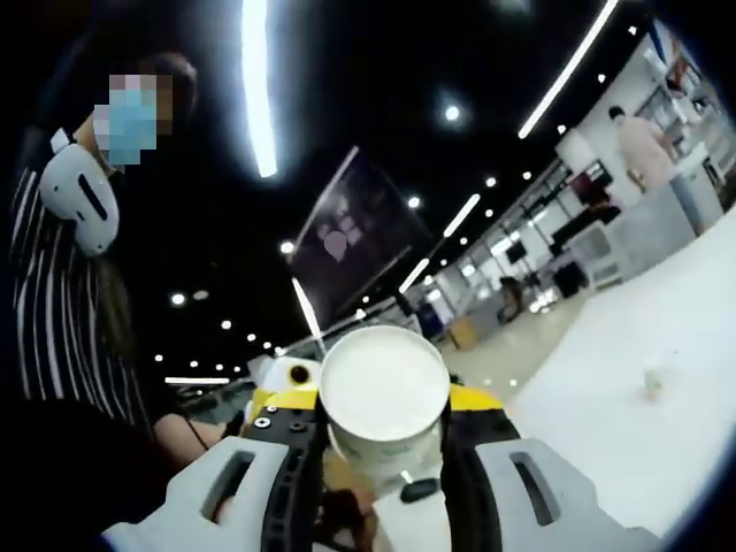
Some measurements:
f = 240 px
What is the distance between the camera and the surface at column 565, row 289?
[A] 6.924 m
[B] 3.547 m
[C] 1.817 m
B
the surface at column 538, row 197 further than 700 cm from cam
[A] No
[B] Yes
A
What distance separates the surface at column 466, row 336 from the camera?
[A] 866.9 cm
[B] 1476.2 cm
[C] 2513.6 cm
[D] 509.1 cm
D
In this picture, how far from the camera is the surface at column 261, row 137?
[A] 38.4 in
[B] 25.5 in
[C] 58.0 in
C
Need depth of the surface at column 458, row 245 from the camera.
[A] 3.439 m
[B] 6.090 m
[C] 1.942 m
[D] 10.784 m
B
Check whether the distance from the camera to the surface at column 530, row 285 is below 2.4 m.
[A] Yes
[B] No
B
